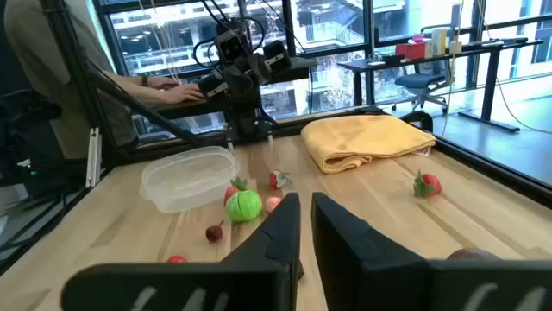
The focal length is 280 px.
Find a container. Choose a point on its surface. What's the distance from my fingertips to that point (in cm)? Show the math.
Where the fingertips would meet: at (307, 204), depth: about 10.9 cm
Container: at (186, 178), depth: about 58.3 cm
Ahead = object depth - fingertip depth = 58.3 - 10.9 = 47.4 cm
Right of the fingertips: about -20.7 cm
Down from the fingertips: about 2.6 cm
Total distance = sqrt(ahead^2 + right^2 + down^2) = sqrt(47.4^2 + (-20.7)^2 + 2.6^2) = 51.8 cm
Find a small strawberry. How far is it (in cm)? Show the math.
Location: (428, 187)
Edge pixels: (427, 174), (427, 196)
Size in pixels = 196 - 174 = 22 px
Real size: about 3.3 cm
Depth = focal length * real size / size in pixels = 280 * 3.3 / 22 = 42.0 cm
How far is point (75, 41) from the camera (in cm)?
59.8
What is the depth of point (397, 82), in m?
3.35
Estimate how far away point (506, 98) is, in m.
3.13
